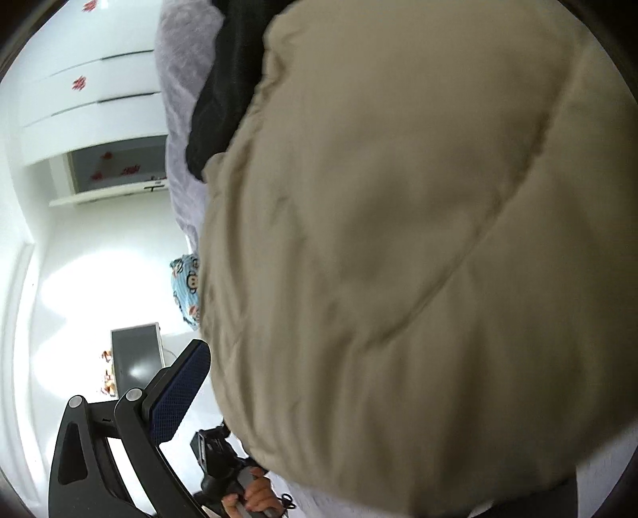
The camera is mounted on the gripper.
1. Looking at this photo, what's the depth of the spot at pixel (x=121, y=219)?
1.92 m
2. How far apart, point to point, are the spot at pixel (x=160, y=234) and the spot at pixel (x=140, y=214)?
0.40 m
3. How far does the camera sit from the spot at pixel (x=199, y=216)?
0.84 m
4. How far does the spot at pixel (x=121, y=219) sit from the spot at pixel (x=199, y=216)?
1.94 m
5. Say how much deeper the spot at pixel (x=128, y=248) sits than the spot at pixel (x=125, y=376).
0.56 m
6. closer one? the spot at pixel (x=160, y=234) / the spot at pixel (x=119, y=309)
the spot at pixel (x=119, y=309)
